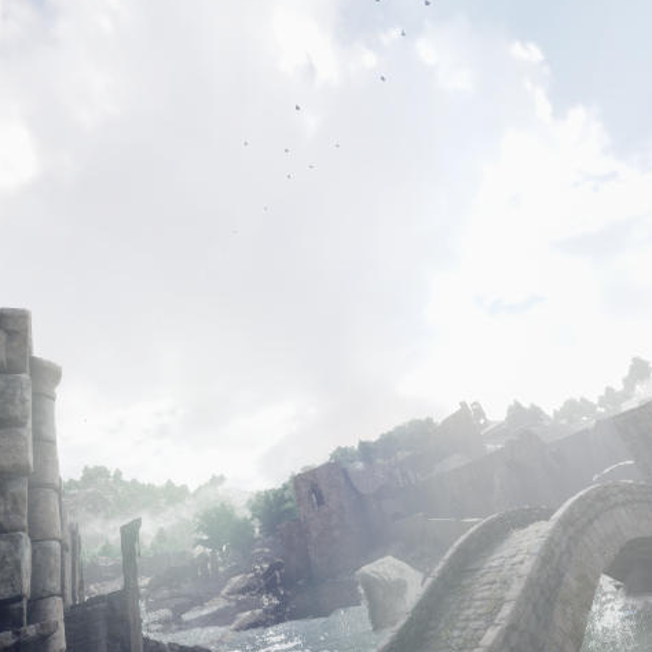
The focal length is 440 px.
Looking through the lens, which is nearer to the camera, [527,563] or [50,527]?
[50,527]

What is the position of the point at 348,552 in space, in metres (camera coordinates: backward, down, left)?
(-44.25, 24.20, -2.43)

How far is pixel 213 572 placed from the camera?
219 ft

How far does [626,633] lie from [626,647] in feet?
1.48

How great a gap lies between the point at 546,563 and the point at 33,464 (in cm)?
1114

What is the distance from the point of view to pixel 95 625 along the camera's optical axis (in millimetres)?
12291

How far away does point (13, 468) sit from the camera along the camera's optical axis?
4776 millimetres

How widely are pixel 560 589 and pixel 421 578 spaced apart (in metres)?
24.9

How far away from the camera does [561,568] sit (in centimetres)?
1039

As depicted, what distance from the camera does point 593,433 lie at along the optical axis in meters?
42.0

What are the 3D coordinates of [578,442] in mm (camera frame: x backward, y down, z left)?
(-46945, 13076, -27700)

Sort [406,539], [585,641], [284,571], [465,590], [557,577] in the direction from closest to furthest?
[557,577] < [465,590] < [585,641] < [406,539] < [284,571]

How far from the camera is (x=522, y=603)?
932 centimetres

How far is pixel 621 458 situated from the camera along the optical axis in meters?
42.0

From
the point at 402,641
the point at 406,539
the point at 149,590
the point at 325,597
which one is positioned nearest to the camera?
the point at 402,641

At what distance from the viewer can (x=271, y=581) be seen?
49.4m

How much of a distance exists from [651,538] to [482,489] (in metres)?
34.3

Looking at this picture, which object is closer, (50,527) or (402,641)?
(50,527)

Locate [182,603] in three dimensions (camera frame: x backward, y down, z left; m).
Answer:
(-60.86, 41.07, 21.09)

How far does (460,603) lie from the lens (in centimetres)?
1176

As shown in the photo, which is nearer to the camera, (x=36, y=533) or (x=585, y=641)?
(x=36, y=533)

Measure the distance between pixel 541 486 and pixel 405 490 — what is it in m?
21.7

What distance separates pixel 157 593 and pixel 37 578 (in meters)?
85.0
